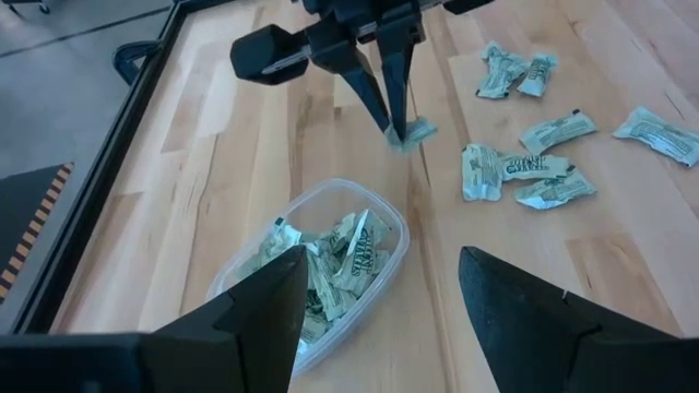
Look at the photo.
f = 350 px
dist the held packet at x=411, y=133 to point x=452, y=311? Roughly is fine.

5 inches.

dist point x=33, y=82 to point x=665, y=297? Roughly is fine.

137 inches.

dist point x=443, y=198 to point x=427, y=276? Roughly is fine.

3 inches.

dist point x=636, y=45 to point x=556, y=356? Roughly is fine.

16 inches.

Depth to point x=33, y=82, please. Roughly is fine.

99 inches.

For this image, determine the depth of the held packet at x=411, y=133. Roughly is fine.

10 inches.

